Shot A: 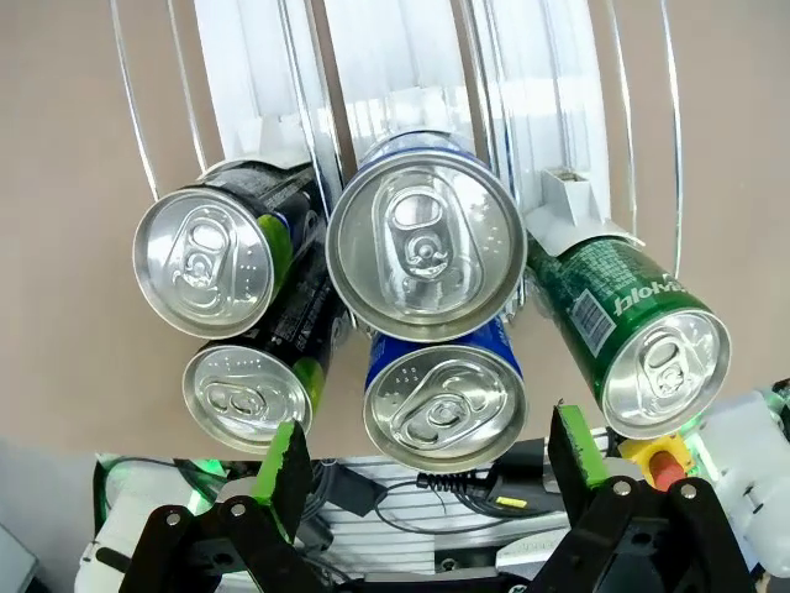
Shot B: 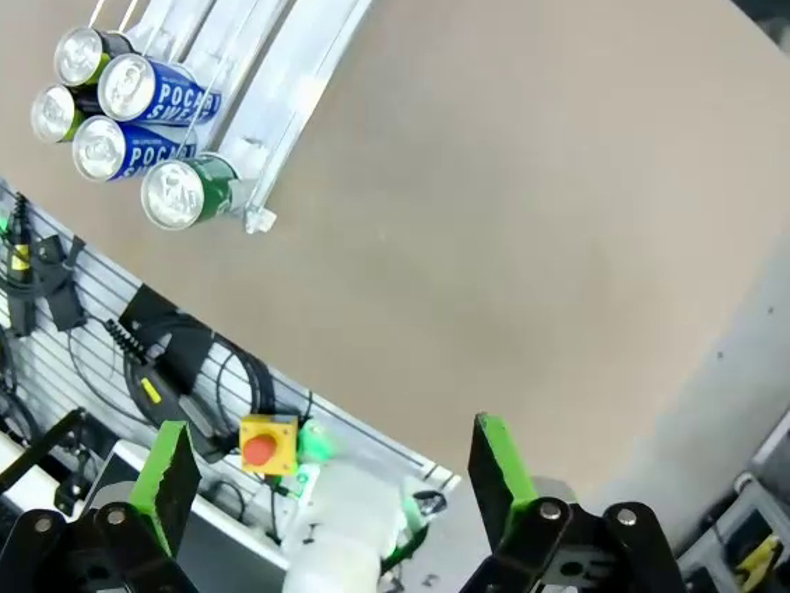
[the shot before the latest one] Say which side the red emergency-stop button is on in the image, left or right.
Right.

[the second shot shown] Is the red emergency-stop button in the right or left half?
Left.

